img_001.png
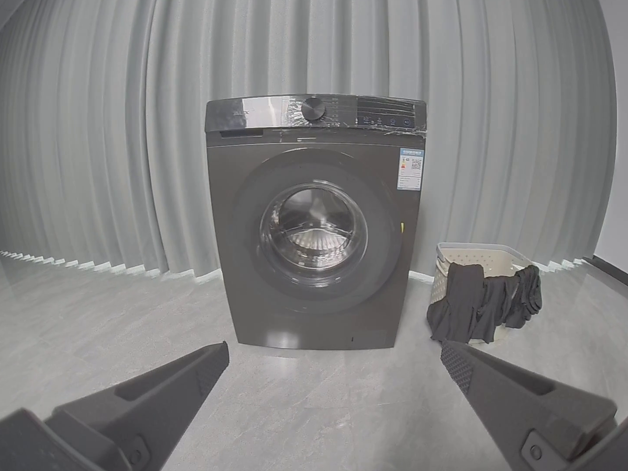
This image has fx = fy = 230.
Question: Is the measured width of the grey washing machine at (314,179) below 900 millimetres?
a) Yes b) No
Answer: a

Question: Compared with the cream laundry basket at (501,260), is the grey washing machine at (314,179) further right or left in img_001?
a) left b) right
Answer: a

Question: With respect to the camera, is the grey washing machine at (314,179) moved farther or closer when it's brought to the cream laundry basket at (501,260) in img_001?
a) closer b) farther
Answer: b

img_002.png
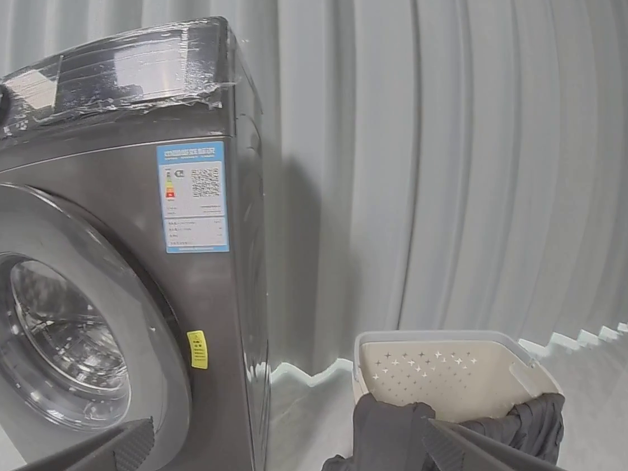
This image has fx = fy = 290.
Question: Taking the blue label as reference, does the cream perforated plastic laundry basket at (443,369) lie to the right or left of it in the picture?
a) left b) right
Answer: b

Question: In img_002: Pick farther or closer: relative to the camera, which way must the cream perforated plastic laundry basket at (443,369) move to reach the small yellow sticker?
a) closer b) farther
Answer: a

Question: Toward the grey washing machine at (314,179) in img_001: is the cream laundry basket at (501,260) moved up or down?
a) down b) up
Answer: b

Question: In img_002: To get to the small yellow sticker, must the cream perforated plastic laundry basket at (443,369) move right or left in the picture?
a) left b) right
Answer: a

